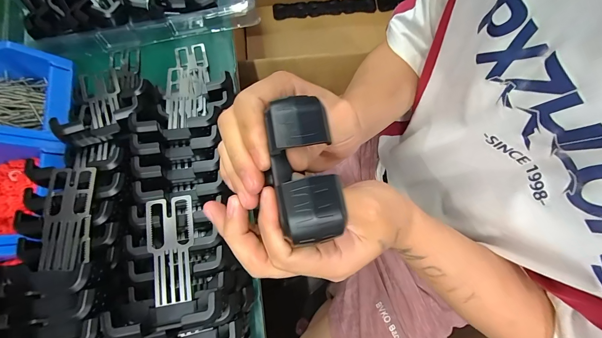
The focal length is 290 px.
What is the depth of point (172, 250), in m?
0.272
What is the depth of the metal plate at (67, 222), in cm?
27.8
